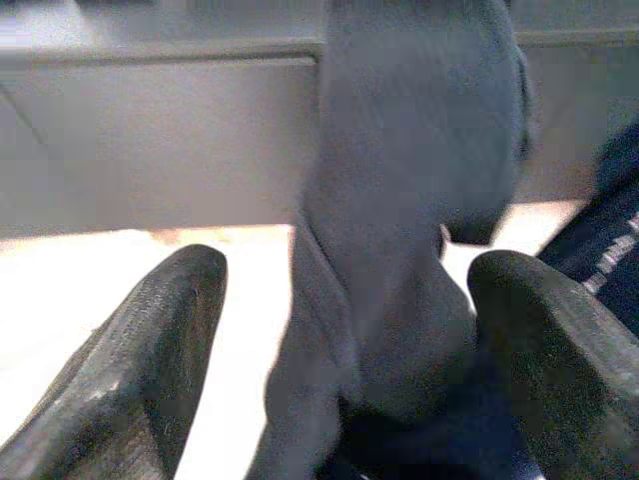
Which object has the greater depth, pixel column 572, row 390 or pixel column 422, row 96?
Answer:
pixel column 422, row 96
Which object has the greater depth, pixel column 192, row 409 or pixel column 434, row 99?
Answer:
pixel column 434, row 99
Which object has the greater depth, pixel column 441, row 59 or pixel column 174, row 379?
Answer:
pixel column 441, row 59
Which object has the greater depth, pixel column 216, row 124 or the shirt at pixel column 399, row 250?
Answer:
pixel column 216, row 124
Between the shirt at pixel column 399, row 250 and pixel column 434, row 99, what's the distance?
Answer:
0.042m
